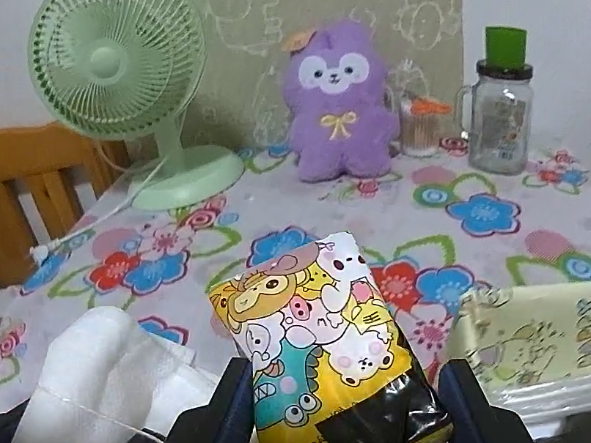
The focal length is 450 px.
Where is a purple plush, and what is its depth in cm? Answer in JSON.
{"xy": [333, 83], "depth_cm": 54.1}
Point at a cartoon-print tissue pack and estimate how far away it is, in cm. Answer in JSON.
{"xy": [345, 400], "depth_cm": 11.0}
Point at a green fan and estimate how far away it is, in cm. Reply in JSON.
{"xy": [117, 36], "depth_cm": 38.6}
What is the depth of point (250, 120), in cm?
67.8
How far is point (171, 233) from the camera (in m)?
0.50
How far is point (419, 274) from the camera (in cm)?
40.5
